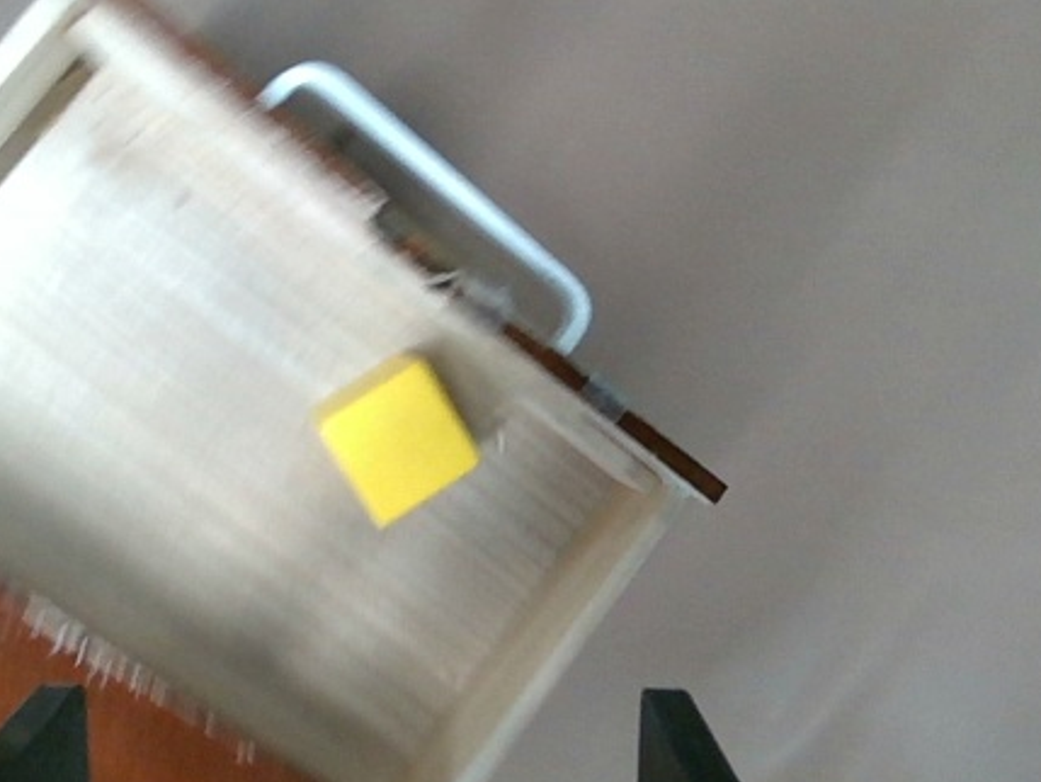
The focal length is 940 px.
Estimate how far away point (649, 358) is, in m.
0.559
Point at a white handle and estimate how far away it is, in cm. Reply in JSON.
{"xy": [430, 173], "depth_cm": 40.7}
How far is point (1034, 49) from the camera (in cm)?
57.5
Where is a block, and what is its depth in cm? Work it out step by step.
Position in the image: (394, 443)
Edge pixels: (360, 380), (436, 496)
Apparent span = √((436 − 360)² + (496 − 380)²) = 139 px
Actual span ≈ 5.6 cm
Distance from the camera = focal length × actual span ÷ apparent span = 940 × 5.6 ÷ 139 = 37.9 cm
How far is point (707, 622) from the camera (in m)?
0.585
